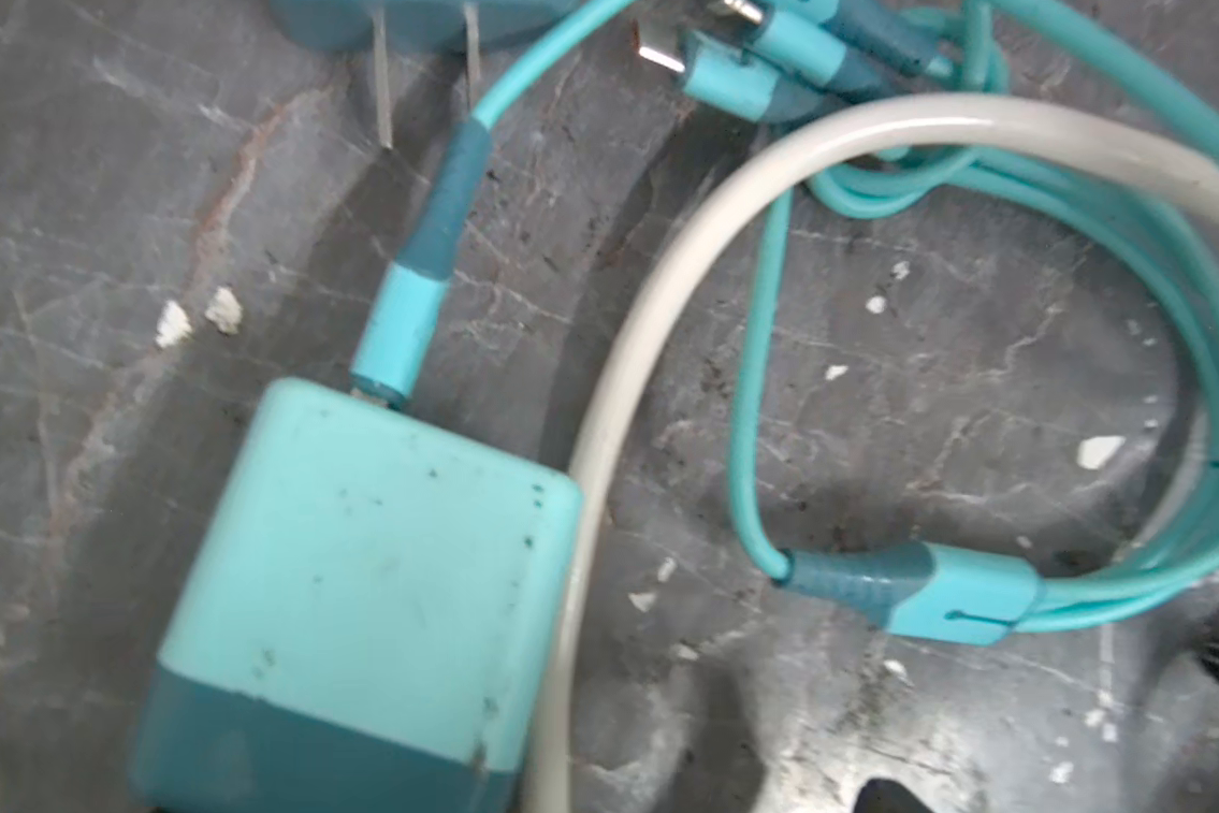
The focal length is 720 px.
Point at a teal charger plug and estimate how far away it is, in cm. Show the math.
Pixel: (335, 725)
Edges: (187, 580), (537, 691)
Size in pixels = √((537 − 187)² + (691 − 580)²) = 367 px
Actual size ≈ 4.1 cm
Depth = focal length × actual size ÷ size in pixels = 720 × 4.1 ÷ 367 = 8.0 cm
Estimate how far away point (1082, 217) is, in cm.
12.6
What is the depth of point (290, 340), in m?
0.11
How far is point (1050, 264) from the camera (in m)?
0.13
